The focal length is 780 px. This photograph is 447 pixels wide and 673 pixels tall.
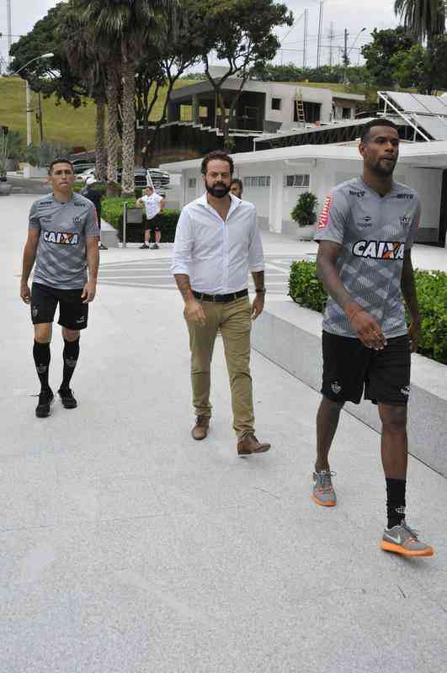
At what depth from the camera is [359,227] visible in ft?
11.9

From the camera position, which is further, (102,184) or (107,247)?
(102,184)

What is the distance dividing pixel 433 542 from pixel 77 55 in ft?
120

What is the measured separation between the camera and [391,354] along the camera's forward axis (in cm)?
369

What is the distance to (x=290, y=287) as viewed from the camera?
8172 millimetres

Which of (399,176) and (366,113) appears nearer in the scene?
(399,176)

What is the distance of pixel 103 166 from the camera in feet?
139

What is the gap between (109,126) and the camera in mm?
33750

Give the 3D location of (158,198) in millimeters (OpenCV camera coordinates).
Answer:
(-1679, -3564, 20234)

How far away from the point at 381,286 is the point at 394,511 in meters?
1.06

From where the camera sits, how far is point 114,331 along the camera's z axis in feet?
30.5

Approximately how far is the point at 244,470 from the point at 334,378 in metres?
1.17

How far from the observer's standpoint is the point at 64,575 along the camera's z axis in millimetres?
3363

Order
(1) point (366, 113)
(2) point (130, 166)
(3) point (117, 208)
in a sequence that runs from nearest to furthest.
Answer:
(3) point (117, 208) < (2) point (130, 166) < (1) point (366, 113)

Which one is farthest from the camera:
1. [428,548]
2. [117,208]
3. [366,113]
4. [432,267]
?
[366,113]

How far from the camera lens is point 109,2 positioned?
1113 inches

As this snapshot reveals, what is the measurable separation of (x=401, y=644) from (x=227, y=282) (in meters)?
2.63

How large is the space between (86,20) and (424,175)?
1372cm

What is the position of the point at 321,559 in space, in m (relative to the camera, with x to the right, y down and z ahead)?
(0.45, 1.02, 3.57)

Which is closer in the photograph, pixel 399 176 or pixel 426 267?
pixel 426 267

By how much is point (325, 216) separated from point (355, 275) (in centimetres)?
31

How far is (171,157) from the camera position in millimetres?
50469

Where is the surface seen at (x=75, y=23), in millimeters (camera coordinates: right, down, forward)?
(-6731, -14246, 35500)
